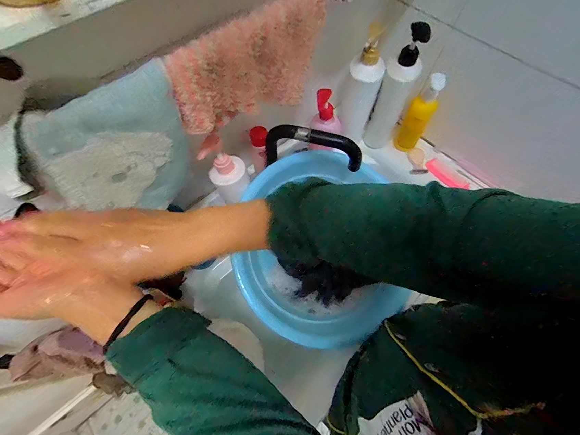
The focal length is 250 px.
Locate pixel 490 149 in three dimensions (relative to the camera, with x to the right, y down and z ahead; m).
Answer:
(0.482, -0.164, 0.602)

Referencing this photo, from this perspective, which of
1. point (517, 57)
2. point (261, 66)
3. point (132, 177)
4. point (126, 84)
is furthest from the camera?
point (517, 57)

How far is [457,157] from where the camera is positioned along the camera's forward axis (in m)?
0.654

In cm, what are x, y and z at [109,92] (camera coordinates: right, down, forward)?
(-17.0, -11.7, 23.6)

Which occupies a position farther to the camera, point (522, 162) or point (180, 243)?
point (522, 162)

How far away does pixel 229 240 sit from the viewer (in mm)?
226

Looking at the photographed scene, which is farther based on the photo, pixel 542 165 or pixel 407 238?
pixel 542 165

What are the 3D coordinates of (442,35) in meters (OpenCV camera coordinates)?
(0.328, -0.391, 0.538)

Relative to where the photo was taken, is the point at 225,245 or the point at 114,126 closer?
the point at 225,245

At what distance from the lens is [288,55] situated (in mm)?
339

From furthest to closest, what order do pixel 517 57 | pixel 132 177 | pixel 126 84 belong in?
pixel 517 57, pixel 132 177, pixel 126 84

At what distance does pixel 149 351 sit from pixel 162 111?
0.236 metres

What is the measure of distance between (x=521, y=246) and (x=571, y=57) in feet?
1.359

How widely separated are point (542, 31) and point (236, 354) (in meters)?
0.595

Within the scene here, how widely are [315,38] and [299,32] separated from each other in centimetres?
4.5

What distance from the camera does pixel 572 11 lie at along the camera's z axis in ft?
0.995

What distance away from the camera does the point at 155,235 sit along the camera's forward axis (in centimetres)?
21.6

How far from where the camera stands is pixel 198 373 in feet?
0.739

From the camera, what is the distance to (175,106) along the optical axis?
278 millimetres

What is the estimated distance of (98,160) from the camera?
0.832 feet

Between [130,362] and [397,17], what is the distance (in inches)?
27.65

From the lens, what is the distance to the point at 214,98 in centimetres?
30.8

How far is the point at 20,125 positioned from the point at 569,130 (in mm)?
814
